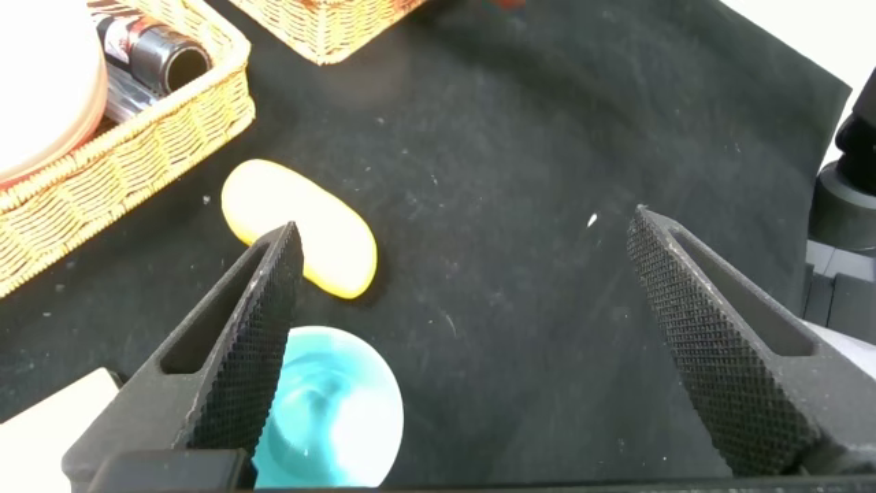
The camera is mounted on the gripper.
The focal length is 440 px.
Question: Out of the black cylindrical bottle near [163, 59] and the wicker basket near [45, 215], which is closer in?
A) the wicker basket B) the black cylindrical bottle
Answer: A)

